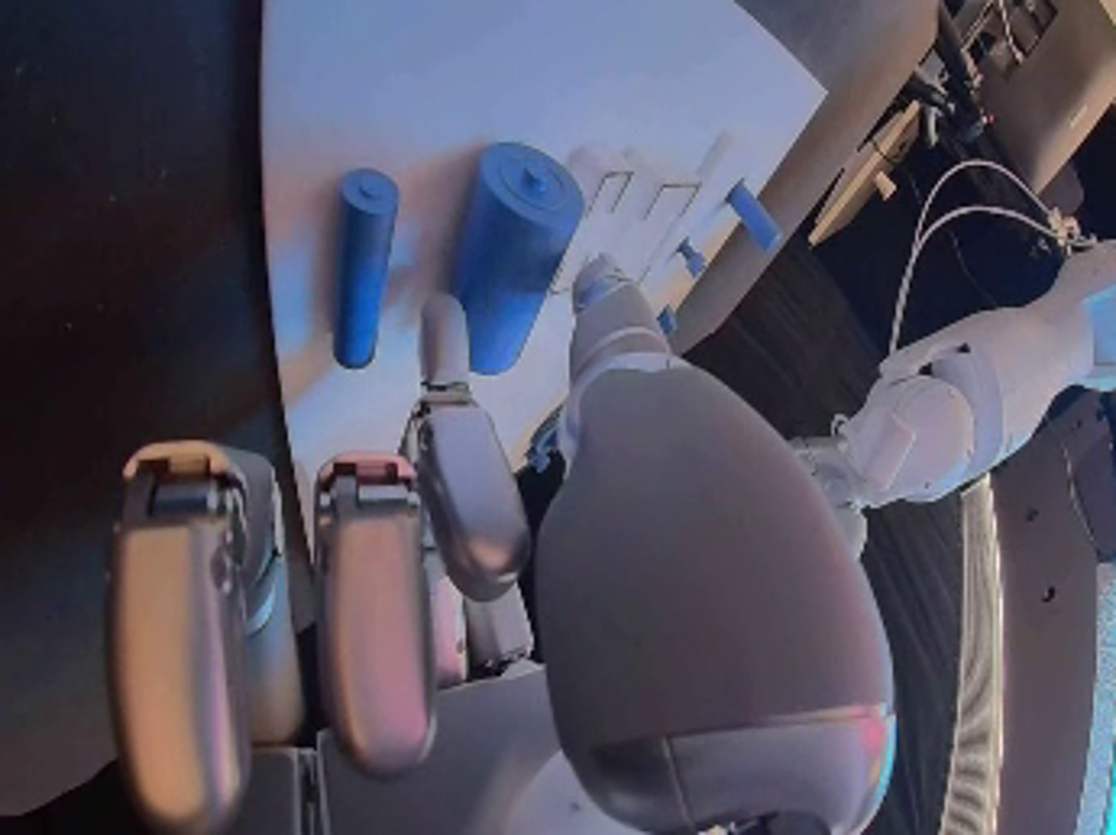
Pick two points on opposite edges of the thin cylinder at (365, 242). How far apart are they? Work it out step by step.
True size ≈ 4.8 cm
Opposite edges: (362, 367), (368, 170)
Size in pixels = sqrt((368 - 362)^2 + (367 - 170)^2) = 197 px
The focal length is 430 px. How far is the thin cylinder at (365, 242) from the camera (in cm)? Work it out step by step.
Depth = focal length * true size / size in pixels = 430 * 4.8 / 197 = 10.5 cm
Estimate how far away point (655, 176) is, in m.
0.168
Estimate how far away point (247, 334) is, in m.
0.113
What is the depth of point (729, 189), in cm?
26.8
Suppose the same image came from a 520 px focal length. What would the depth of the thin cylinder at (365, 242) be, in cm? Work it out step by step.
Depth = focal length * true size / size in pixels = 520 * 4.8 / 197 = 12.7 cm
